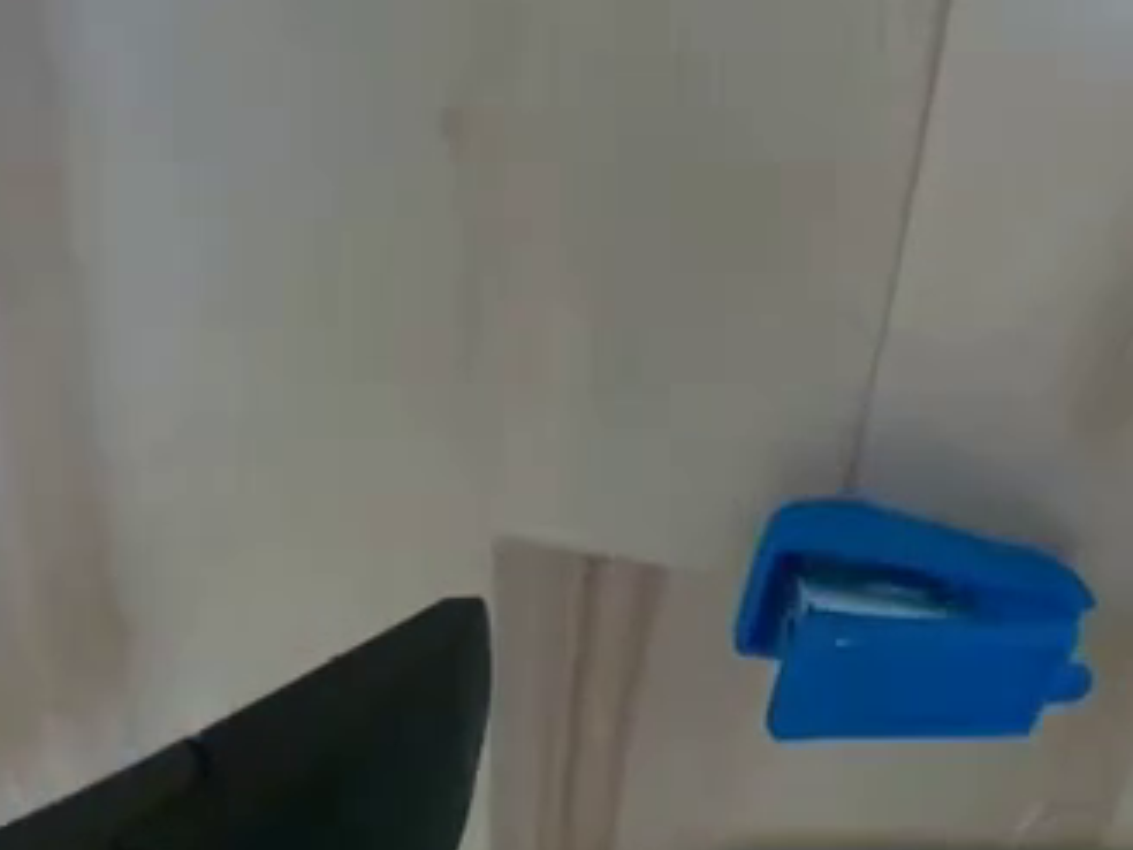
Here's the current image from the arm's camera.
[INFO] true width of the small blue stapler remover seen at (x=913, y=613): 1.0 inches
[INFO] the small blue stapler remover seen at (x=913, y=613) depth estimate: 4.6 inches
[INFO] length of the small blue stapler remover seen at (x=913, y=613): 1.5 inches
